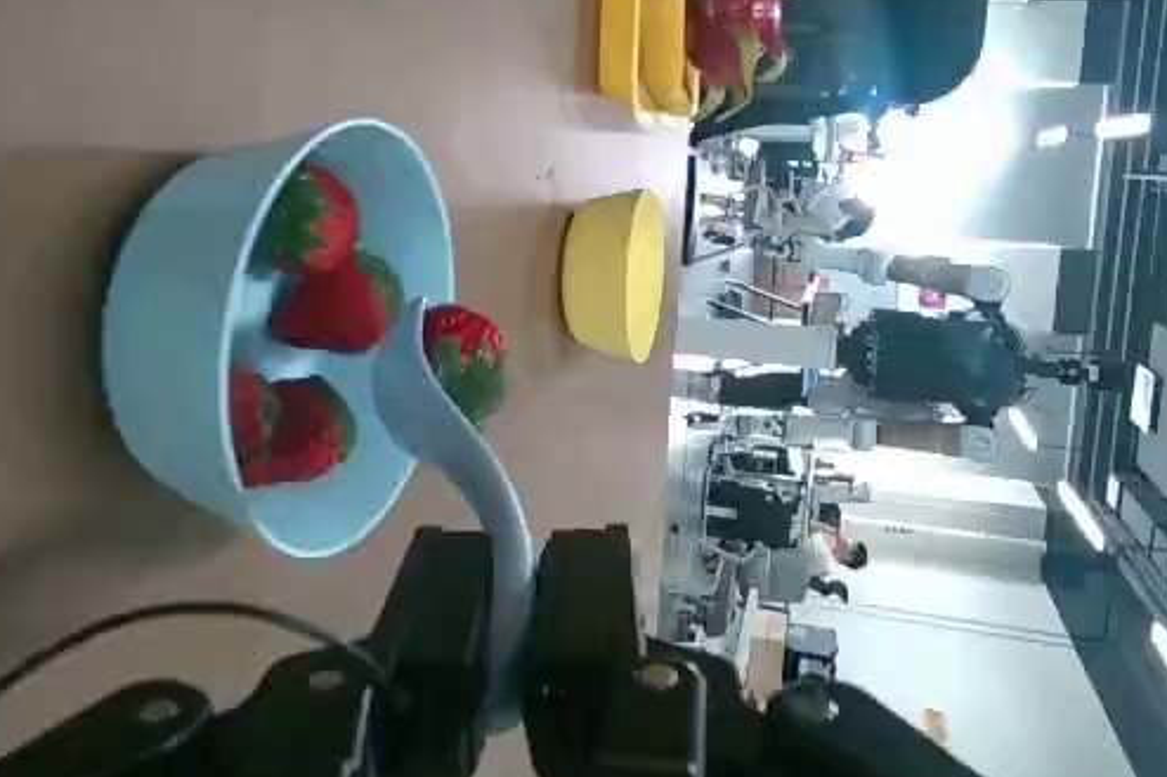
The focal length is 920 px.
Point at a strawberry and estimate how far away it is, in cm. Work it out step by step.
Position in the image: (341, 308)
Opposite edges: (275, 335), (398, 285)
Apparent size = sqrt((398 - 275)^2 + (335 - 285)^2) = 133 px
True size ≈ 3.8 cm
Depth = focal length * true size / apparent size = 920 * 3.8 / 133 = 26.3 cm
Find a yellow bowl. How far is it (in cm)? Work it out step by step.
Position in the image: (613, 244)
Opposite edges: (609, 354), (616, 193)
Apparent size = sqrt((616 - 609)^2 + (354 - 193)^2) = 161 px
True size ≈ 10.4 cm
Depth = focal length * true size / apparent size = 920 * 10.4 / 161 = 59.4 cm
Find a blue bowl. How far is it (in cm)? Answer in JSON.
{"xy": [187, 303], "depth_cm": 20.0}
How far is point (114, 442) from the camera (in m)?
0.232
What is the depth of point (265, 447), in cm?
25.1
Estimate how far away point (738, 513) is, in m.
5.927
